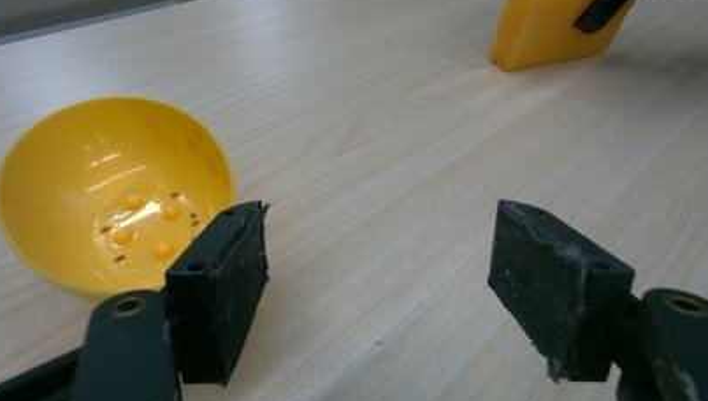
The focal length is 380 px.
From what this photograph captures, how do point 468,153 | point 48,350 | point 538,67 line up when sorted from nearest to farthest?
point 48,350 < point 468,153 < point 538,67

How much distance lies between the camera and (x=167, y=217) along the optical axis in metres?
0.168

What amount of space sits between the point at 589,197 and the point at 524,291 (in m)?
0.168

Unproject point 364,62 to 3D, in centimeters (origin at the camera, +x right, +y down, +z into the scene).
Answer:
(1.0, -12.7, 35.0)

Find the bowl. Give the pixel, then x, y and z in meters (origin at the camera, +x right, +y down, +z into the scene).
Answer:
(109, 199), at (-0.108, 0.000, 0.167)

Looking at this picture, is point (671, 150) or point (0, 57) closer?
point (671, 150)

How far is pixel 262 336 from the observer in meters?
0.157

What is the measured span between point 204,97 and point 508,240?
0.907 feet

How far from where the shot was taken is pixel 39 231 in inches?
5.63

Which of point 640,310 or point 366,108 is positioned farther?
point 366,108

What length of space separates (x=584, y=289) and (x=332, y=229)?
143mm

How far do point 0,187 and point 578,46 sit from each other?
0.417 metres

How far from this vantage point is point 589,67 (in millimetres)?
347

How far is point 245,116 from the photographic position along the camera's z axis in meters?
0.280

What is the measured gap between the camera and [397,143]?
25.7 centimetres

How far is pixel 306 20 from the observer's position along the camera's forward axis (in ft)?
1.416

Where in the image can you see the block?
(549, 29)

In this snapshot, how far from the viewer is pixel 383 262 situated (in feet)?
0.606

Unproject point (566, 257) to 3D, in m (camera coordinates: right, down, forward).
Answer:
(0.039, 0.011, 0.071)
